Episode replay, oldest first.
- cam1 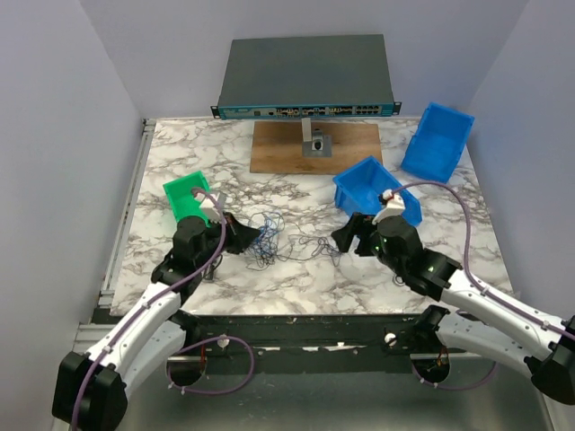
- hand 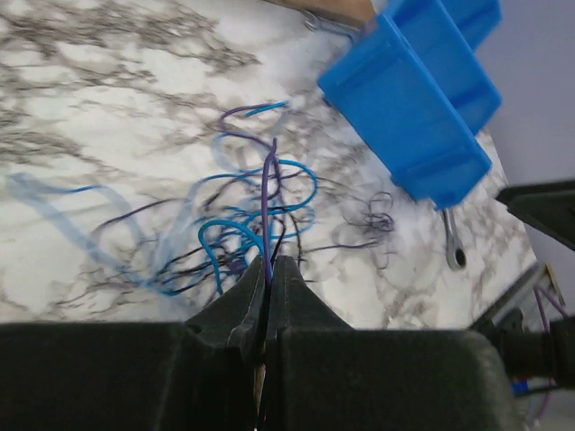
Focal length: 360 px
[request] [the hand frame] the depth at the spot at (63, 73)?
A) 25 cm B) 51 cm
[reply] A
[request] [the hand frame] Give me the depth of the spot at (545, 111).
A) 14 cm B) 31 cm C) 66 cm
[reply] C
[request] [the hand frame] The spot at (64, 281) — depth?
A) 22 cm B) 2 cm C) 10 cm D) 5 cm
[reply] A
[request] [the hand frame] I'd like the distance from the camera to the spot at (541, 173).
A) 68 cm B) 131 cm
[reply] A
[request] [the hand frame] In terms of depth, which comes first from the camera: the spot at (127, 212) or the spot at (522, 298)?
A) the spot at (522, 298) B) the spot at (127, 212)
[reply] B
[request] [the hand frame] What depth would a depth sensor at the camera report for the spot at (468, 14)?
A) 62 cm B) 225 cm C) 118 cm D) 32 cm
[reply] A
